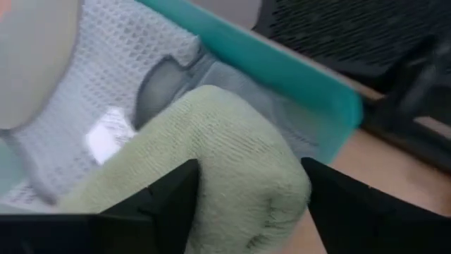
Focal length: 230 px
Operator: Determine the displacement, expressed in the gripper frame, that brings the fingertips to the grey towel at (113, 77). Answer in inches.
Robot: The fingertips will meet the grey towel at (113, 77) after a gripper-frame move of 4.3 inches to the left, 1.1 inches up and 4.0 inches forward.
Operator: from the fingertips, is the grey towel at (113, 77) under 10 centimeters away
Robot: Nope
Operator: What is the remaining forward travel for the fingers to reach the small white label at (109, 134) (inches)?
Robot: The small white label at (109, 134) is 2.9 inches ahead.
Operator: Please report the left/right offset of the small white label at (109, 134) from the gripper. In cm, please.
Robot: About 10.5 centimeters to the left.
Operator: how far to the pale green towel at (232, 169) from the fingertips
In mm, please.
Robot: I'd put it at 15 millimeters.
